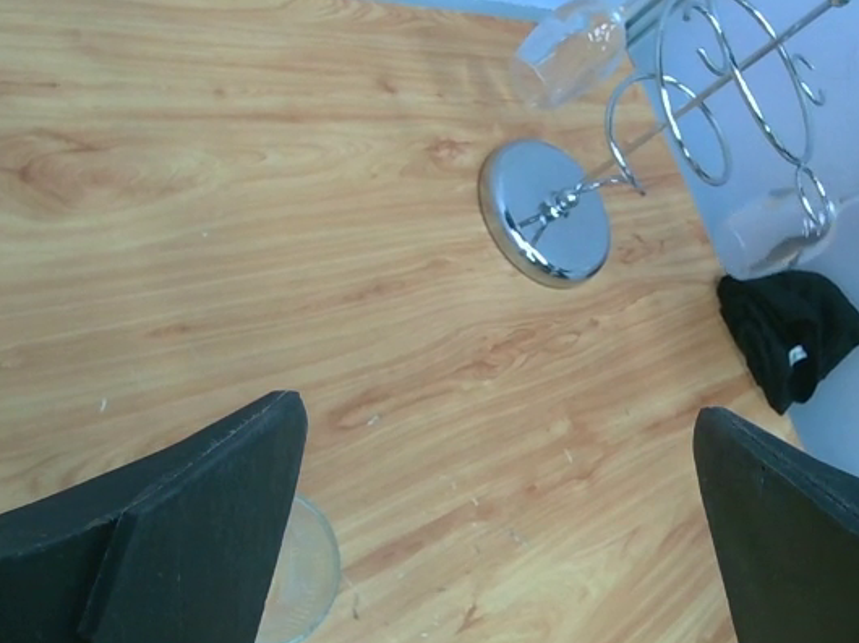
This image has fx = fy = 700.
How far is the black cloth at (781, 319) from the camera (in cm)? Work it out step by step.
Physical size ~ 13.9 cm
Opposite edges: (747, 280), (828, 373)
Size in pixels = sqrt((828 - 747)**2 + (373 - 280)**2) = 123 px
Depth = focal length * physical size / size in pixels = 700 * 13.9 / 123 = 79.1 cm
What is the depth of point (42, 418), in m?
0.359
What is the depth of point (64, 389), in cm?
37.0
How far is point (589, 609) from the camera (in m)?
0.538
